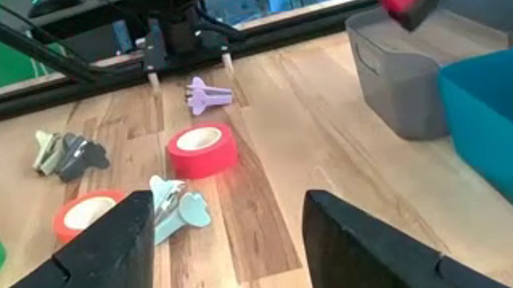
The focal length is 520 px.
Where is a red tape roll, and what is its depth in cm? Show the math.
Position in the image: (203, 147)
Endpoints: (169, 162), (233, 141)
Span in the image = √((233 − 169)² + (162 − 141)²) = 67 px
Physical span ≈ 6.3 cm
Distance from the camera = focal length × physical span ÷ span in the image = 520 × 6.3 ÷ 67 = 48.9 cm
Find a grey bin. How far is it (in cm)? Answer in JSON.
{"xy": [500, 13], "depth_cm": 52.6}
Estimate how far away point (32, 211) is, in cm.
49.6
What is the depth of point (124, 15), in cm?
119.2
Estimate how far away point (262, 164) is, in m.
0.469
